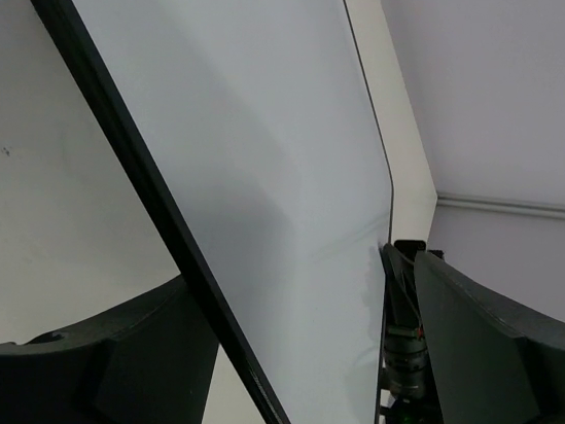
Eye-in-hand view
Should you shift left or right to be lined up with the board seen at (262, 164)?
Left.
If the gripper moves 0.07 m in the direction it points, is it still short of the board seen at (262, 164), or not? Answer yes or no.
No.
